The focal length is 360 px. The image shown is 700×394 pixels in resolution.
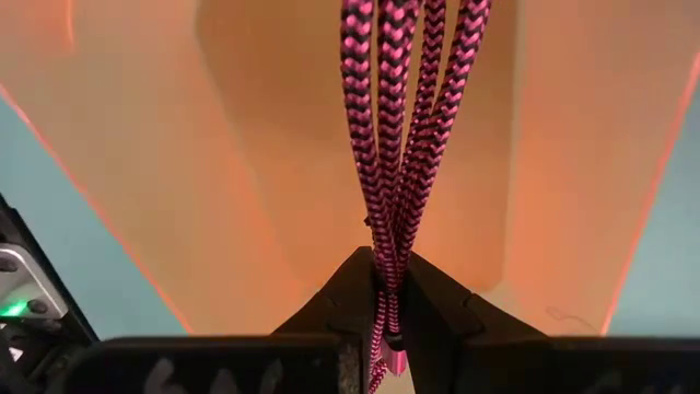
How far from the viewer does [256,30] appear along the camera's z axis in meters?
0.137

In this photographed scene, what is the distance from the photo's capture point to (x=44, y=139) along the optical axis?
0.157 meters

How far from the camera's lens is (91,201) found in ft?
0.573

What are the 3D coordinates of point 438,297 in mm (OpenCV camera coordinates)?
(17, 20, 72)

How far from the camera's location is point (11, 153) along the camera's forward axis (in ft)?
0.521

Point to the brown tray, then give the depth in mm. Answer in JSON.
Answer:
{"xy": [273, 130], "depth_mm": 159}

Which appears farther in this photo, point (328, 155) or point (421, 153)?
point (328, 155)

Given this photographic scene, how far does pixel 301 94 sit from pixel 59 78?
0.327ft

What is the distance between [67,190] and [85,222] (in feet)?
0.063

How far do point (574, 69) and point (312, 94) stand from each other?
11.1 centimetres

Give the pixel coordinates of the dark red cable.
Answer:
(399,130)

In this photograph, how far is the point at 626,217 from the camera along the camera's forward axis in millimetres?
188

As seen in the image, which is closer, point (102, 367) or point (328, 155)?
point (102, 367)

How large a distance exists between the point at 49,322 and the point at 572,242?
29.1cm

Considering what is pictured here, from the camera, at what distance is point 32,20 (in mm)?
133

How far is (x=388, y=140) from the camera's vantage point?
7.6 centimetres

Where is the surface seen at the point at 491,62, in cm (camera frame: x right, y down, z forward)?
(5.6, -5.6, 14.4)

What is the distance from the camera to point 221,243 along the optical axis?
0.634 feet

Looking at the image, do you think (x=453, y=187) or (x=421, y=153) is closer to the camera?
(x=421, y=153)
